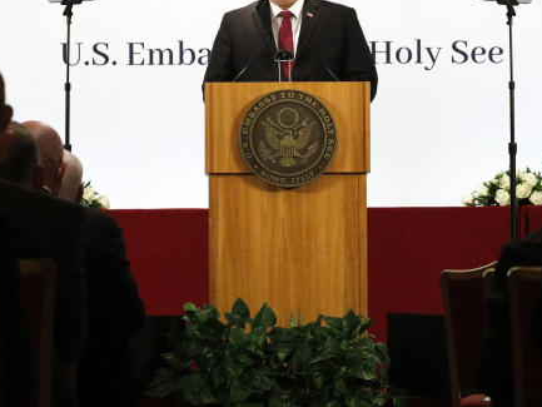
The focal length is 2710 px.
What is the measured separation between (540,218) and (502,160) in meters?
4.66

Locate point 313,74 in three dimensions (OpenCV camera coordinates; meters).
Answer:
(0.17, -0.52, 10.85)

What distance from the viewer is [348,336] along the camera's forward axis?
9156mm

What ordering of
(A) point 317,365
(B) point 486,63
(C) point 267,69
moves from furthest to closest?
(B) point 486,63
(C) point 267,69
(A) point 317,365

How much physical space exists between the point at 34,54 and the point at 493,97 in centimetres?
259

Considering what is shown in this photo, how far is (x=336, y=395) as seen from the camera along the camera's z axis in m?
9.08

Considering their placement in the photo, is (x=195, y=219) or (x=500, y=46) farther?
(x=500, y=46)

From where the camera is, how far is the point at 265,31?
11043 mm

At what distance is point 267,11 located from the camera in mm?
11341

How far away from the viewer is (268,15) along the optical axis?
11.3 meters

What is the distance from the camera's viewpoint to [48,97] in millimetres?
15259

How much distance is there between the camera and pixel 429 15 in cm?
1501

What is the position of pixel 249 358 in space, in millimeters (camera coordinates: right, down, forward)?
(-71, 515, 8987)

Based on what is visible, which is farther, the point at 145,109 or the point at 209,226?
the point at 145,109

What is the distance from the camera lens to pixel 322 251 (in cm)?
933

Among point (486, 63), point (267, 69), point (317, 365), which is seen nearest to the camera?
point (317, 365)

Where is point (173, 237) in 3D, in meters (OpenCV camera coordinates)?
(-0.39, 0.14, 10.89)

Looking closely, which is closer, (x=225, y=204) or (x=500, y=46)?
(x=225, y=204)

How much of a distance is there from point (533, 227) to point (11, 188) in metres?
5.99

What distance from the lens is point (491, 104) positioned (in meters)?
15.2

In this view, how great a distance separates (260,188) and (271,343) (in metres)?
0.57

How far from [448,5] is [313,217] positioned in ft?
19.2

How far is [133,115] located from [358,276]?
19.4 feet
